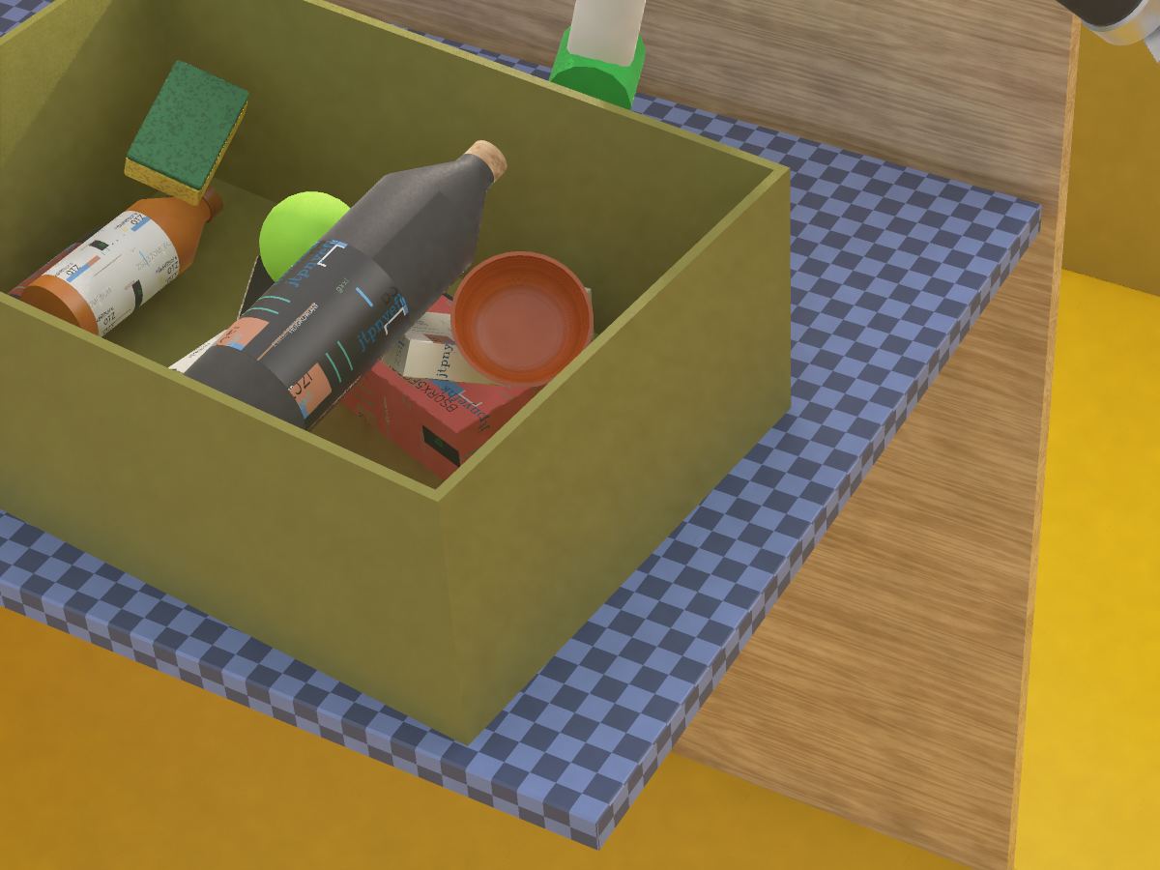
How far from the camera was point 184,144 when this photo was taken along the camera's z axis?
209.6 centimetres

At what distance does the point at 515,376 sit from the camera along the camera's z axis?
1.890 metres

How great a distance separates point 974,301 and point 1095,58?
49.51 inches

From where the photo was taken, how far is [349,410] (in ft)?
6.717

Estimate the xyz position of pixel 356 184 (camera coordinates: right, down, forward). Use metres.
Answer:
(-0.179, -0.200, 2.171)

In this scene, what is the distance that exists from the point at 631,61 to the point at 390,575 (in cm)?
52.6

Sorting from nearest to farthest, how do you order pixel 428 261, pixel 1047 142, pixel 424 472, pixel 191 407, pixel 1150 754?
pixel 191 407 → pixel 428 261 → pixel 424 472 → pixel 1047 142 → pixel 1150 754

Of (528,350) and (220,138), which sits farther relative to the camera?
(220,138)

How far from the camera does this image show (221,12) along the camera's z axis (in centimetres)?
214.5

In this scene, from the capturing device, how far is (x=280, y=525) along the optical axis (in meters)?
1.769

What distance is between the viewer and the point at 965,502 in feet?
8.092

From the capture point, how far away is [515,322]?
190.9cm

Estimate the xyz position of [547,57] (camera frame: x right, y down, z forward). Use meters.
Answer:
(-0.029, -0.332, 2.393)

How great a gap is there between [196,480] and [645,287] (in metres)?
0.407

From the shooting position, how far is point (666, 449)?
6.162ft

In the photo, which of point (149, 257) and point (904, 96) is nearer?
point (149, 257)

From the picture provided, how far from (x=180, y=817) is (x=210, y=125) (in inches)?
40.53

